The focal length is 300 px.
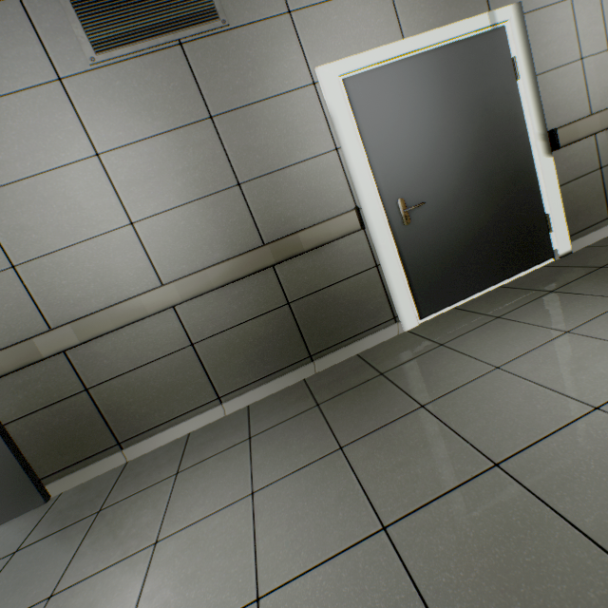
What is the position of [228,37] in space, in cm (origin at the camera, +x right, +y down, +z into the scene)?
(-53, -187, 213)

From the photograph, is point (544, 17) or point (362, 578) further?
point (544, 17)

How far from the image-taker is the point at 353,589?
0.97 metres

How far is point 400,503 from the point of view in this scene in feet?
3.88

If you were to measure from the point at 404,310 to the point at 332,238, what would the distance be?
89 centimetres

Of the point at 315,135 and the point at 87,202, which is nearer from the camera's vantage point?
the point at 87,202

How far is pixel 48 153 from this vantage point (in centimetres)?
202

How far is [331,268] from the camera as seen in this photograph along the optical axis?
250 cm

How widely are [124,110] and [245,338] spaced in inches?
70.8

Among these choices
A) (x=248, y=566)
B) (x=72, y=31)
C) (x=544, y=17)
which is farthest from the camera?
(x=544, y=17)

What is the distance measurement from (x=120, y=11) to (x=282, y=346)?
2.53m

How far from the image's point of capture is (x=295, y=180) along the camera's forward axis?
2.36m

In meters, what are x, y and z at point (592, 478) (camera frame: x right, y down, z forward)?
(0.96, 0.58, 1.01)

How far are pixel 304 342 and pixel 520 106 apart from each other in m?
2.76

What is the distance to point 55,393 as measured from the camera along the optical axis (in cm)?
221

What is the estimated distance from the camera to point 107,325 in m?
2.18

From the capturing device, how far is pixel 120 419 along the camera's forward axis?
91.6 inches

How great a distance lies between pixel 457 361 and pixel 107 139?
2.76m

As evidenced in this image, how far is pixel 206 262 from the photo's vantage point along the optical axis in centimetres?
230

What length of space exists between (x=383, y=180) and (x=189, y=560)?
105 inches

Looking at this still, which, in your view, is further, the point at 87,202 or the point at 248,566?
the point at 87,202

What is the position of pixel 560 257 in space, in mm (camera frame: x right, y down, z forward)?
(2463, -442, 2914)

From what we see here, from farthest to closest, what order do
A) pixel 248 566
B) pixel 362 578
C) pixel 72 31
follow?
pixel 72 31
pixel 248 566
pixel 362 578
